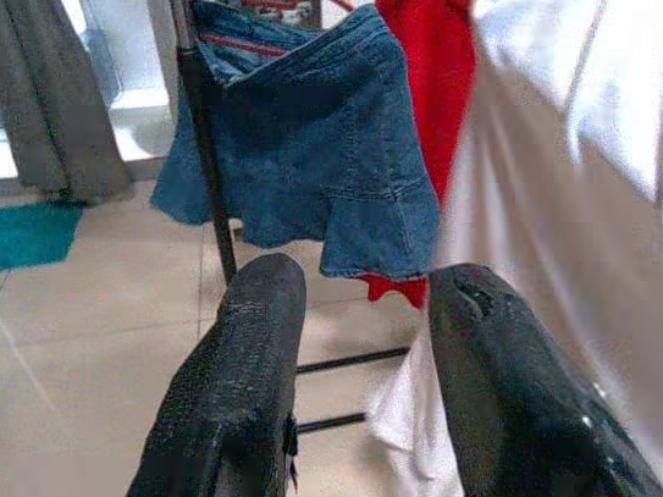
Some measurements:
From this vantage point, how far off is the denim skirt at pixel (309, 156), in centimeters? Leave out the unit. 62.1
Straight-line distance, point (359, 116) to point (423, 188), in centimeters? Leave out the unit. 11.2
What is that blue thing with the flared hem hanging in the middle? A denim skirt
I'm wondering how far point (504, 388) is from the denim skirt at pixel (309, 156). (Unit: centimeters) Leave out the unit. 57.4
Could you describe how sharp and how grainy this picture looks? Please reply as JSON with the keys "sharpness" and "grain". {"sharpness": "soft, with the pale fabric on the right blurred", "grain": "noticeable"}
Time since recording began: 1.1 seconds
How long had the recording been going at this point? The recording had been going for 1.1 seconds.
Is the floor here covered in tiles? Yes, the floor is made of pale tiles.
